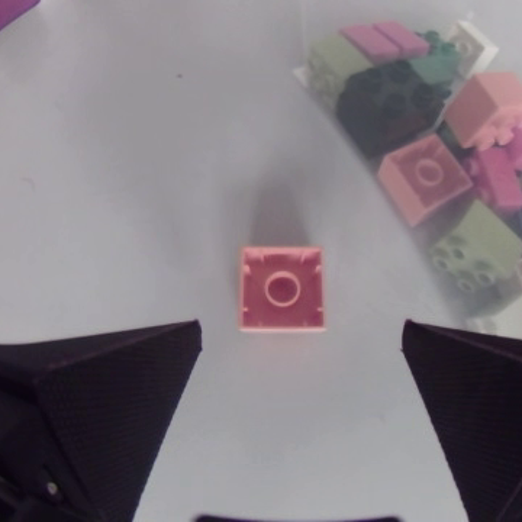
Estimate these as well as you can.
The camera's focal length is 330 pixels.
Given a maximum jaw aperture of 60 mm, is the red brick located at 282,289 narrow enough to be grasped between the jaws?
Yes

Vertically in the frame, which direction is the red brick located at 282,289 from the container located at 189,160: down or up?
Down

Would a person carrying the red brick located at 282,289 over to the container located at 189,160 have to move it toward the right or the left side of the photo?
Left

